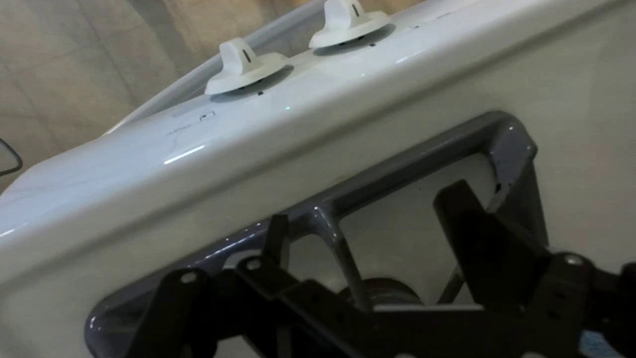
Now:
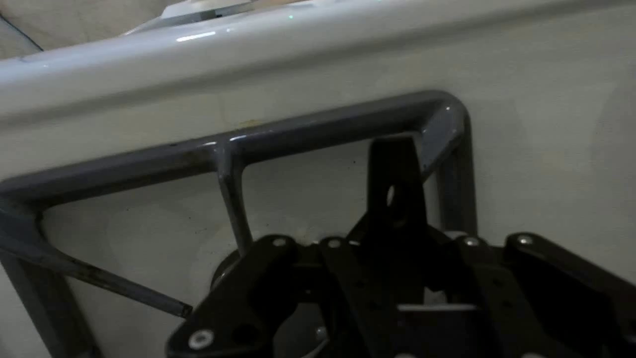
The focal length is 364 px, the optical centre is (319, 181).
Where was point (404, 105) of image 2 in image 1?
[472, 132]
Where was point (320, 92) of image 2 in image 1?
[395, 137]
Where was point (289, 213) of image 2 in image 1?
[375, 253]
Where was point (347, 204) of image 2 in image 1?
[425, 232]
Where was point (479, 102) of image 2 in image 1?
[529, 114]
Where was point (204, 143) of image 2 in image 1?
[305, 209]
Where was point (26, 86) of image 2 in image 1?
[119, 198]
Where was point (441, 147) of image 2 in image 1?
[517, 164]
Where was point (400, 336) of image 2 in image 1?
on the gripper
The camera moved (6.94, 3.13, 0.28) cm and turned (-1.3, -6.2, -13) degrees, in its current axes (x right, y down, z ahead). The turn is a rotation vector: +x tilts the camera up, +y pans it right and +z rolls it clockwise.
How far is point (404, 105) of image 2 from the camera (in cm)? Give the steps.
Same point in image 1: (472, 132)
Lens distortion: small
Without the rotation = (472, 132) rotated by (1.3, 6.2, 13) degrees = (530, 163)
Parallax in x = 530 - 404 = 126 px
Pixels from centre = 530 - 319 = 211 px
Depth = (focal length · move right - pixels from centre · move ahead) / parallax = (364 · 6.94 - 211 · 0.28) / 126 = (2526.16 - 59.08) / 126 = 2467.08 / 126 = 19.6 cm
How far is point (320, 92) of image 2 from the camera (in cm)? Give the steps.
Same point in image 1: (395, 137)
Lens distortion: small
Without the rotation = (395, 137) rotated by (1.3, 6.2, 13) degrees = (446, 151)
Parallax in x = 446 - 320 = 126 px
Pixels from centre = 446 - 319 = 127 px
Depth = (focal length · move right - pixels from centre · move ahead) / parallax = (364 · 6.94 - 127 · 0.28) / 126 = (2526.16 - 35.56) / 126 = 2490.6 / 126 = 19.8 cm
